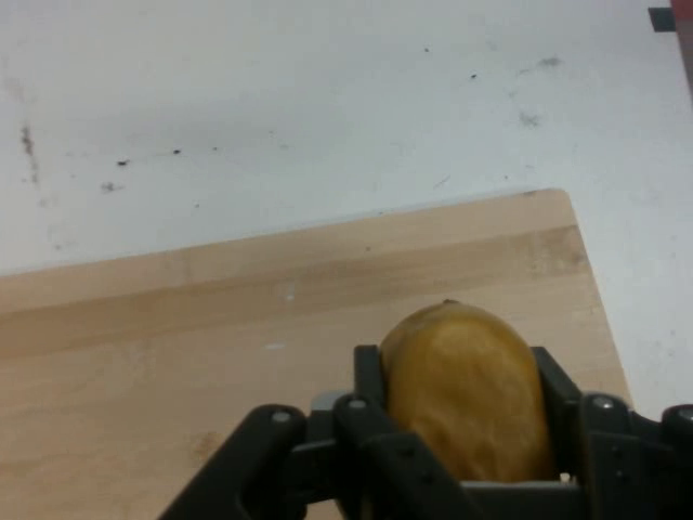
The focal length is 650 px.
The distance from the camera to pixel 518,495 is 0.11 m.
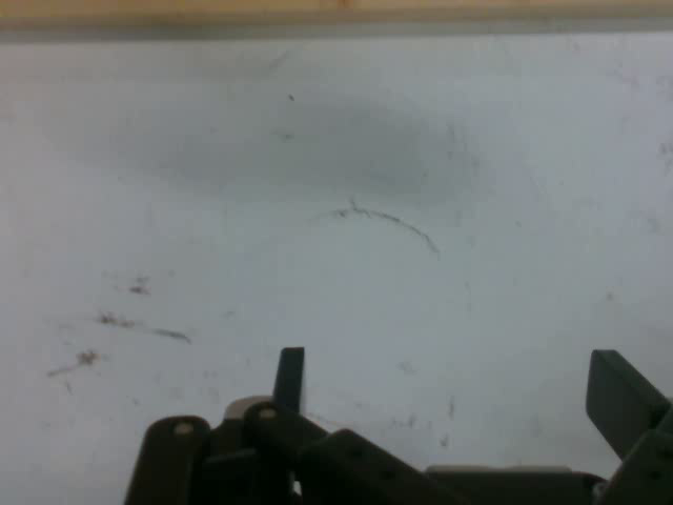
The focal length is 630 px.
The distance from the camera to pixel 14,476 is 0.32 m.
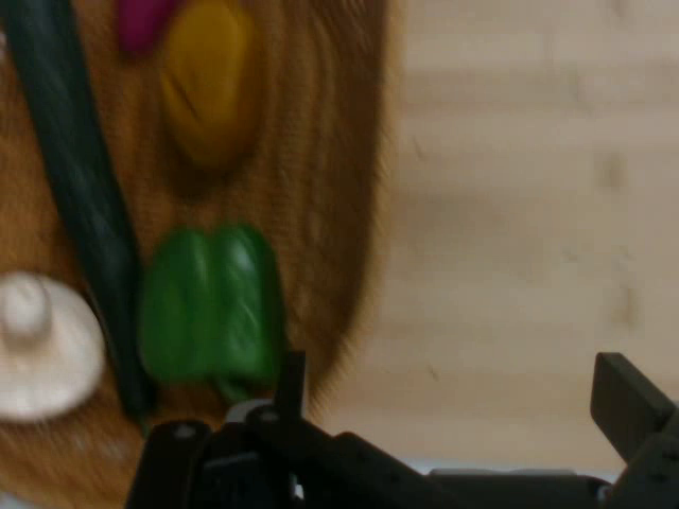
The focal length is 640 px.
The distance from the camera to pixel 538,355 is 0.35 m.
